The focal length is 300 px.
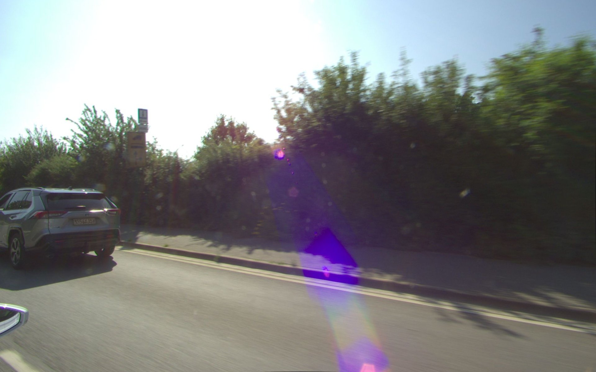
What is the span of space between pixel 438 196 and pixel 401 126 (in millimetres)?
1883

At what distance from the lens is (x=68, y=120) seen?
15.1 meters

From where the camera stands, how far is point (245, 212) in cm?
1023

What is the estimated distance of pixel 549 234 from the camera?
20.0ft

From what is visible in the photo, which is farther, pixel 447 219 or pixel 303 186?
pixel 303 186

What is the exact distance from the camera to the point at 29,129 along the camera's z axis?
21.2 metres

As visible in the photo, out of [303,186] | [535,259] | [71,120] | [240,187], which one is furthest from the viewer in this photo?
[71,120]

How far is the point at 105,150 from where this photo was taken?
1445 centimetres

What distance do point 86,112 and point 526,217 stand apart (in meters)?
18.7

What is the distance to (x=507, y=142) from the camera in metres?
6.44

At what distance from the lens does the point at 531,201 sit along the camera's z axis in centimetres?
630

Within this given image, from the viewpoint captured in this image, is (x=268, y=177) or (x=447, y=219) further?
(x=268, y=177)

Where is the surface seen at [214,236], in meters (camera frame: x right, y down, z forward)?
(-2.66, 1.39, 9.71)

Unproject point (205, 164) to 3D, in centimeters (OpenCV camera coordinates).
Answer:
(-346, -96, 1136)

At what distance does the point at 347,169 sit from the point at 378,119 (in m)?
1.51

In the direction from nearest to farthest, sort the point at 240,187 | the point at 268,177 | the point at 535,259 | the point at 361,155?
the point at 535,259 < the point at 361,155 < the point at 268,177 < the point at 240,187

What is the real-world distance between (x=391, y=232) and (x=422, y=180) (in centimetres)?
144

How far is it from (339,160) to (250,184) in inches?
122

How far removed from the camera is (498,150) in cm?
679

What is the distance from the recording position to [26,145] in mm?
21308

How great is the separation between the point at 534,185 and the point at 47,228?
956 centimetres

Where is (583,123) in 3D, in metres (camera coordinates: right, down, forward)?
(5.14, -1.18, 5.50)

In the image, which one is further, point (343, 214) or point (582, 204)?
point (343, 214)
